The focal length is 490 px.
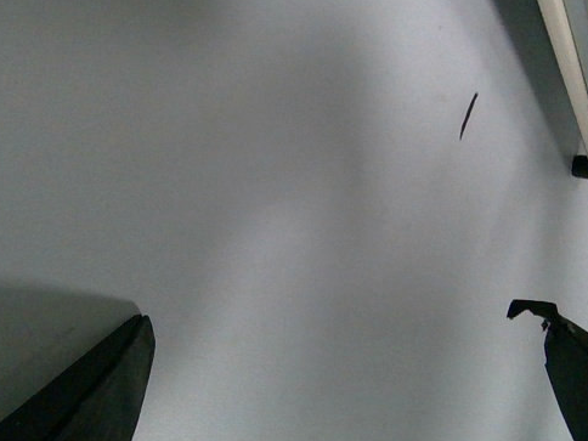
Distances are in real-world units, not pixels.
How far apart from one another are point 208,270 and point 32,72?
5.3 cm

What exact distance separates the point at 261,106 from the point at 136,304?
0.169 feet

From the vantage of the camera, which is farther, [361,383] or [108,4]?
[361,383]

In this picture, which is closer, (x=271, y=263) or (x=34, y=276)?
(x=34, y=276)

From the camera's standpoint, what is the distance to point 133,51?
0.09m

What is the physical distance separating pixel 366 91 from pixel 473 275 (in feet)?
0.42

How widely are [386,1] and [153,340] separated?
0.11m

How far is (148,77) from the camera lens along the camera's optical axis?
0.09 m

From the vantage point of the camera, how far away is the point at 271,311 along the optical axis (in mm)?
127

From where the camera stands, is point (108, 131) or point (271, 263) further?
point (271, 263)

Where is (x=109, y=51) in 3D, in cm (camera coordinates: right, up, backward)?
(-3.2, 3.0, -8.5)

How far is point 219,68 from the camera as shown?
3.99 inches

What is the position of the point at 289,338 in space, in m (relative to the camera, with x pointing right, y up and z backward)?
(-0.001, -0.033, -0.135)

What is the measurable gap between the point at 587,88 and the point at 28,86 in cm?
21.2

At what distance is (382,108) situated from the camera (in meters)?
0.15

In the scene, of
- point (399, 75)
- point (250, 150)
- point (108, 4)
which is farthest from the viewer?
point (399, 75)

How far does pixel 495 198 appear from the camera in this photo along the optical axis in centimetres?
23.2

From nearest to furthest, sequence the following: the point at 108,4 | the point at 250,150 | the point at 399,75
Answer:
the point at 108,4 < the point at 250,150 < the point at 399,75

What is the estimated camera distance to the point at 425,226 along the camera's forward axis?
0.18 meters

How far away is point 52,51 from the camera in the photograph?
0.08 metres

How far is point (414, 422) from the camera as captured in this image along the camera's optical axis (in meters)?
0.21

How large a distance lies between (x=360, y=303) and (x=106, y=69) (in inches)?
4.19

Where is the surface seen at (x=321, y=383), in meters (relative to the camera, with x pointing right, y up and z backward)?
(0.008, -0.050, -0.150)
